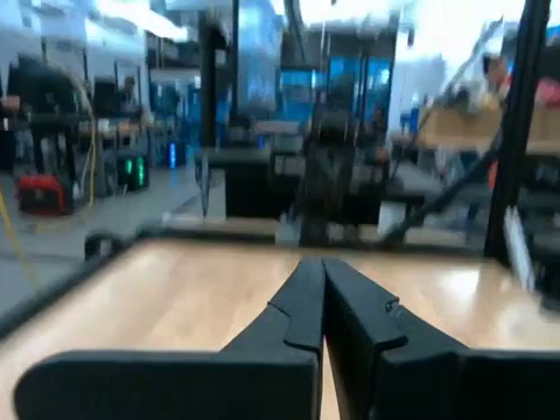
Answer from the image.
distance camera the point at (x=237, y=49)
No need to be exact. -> 1104 millimeters from the camera.
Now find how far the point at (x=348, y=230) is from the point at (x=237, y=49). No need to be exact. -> That's roughly 640 millimeters.
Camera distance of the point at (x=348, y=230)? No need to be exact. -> 836 millimeters or so.
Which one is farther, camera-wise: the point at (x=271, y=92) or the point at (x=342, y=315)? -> The point at (x=271, y=92) is more distant.
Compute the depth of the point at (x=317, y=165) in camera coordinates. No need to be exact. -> It's 582 millimeters away.
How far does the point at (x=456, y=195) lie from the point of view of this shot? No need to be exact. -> Maybe 728 millimeters.
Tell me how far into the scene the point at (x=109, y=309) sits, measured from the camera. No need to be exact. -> Depth: 522 millimeters.
